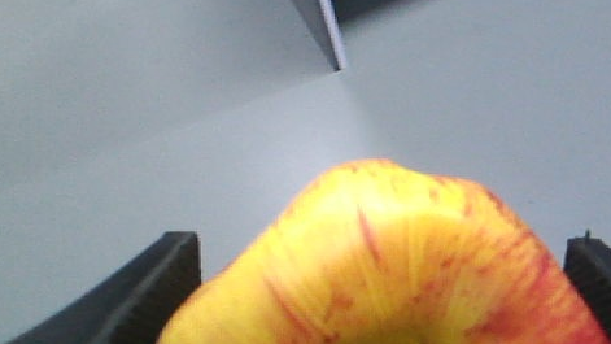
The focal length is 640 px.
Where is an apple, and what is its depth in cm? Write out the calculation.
Location: (397, 317)
Endpoints: (182, 306), (585, 306)
Apparent size = 585 - 182 = 403 px
Real size: about 5.7 cm
Distance = focal length * real size / apparent size = 640 * 5.7 / 403 = 9.1 cm
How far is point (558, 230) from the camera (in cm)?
120.4
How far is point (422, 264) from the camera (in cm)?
8.6
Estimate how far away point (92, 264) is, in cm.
130.8
